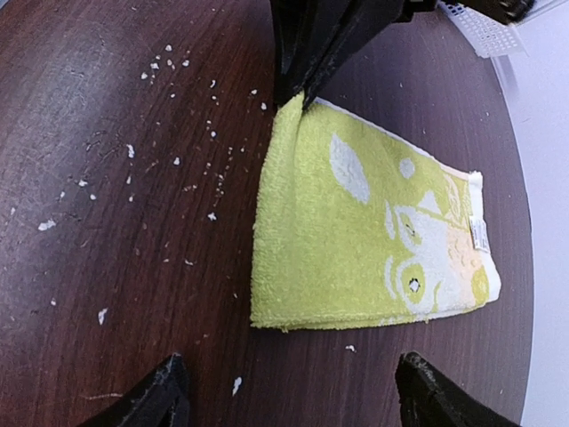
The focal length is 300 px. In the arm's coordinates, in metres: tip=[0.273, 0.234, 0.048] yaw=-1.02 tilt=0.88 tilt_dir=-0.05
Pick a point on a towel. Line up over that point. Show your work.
Towel: pixel (372, 239)
Going straight down, the gripper lands at: (244, 355)
Error right in the image: about 0.074 m
Error up in the image: about 0.058 m
Image right, in the arm's axes = (cos(yaw), sin(yaw)) = (cos(-1.02), sin(-1.02)) = (0.523, -0.852)
Image up, in the arm's axes = (-sin(yaw), cos(yaw)) = (0.852, 0.523)
Move = error right * image right + error up * image up = 0.074 * (0.523, -0.852) + 0.058 * (0.852, 0.523) = (0.088, -0.033) m
New position = tip + move = (0.273, 0.234) + (0.088, -0.033) = (0.361, 0.201) m
Distance to move = sqrt(0.088^2 + (-0.033)^2) = 0.094 m
Lined up already (within 0.02 m)? 0.094 >= 0.02, so no
